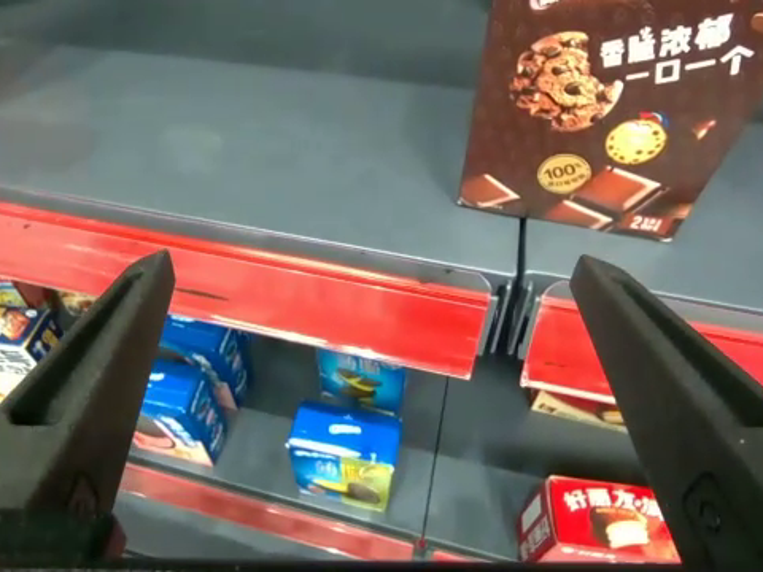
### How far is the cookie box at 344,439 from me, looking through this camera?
From the viewpoint of this photo, the cookie box at 344,439 is 0.478 m away.

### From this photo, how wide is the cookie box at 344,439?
The cookie box at 344,439 is roughly 0.098 m across.

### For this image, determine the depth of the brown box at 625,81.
From the viewpoint of this photo, the brown box at 625,81 is 0.171 m away.

